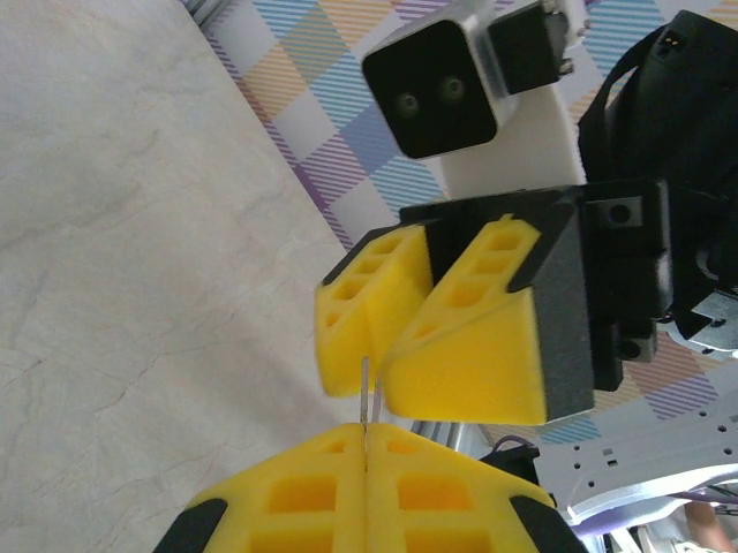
1. From where this photo was taken, how far away is the point at (180, 309)? Tell me briefly.
Maybe 0.384 meters.
2. Can you estimate how far the point at (635, 188) is from the point at (39, 445)? Tell me briefly.
Roughly 0.314 meters in a straight line.
3. How far do you reckon the point at (596, 448) is from the point at (430, 212)? Tell me briefly.
It comes to 0.359 meters.
4. i need the depth for the point at (430, 212)
Tell me briefly.
It's roughly 0.172 meters from the lens.
5. Tell me if the point at (596, 448) is beyond 0.7 meters from the camera. True or false?
false
6. Of the point at (225, 81) and the point at (39, 445), which has the smaller depth? Tell me briefly.
The point at (39, 445) is in front.
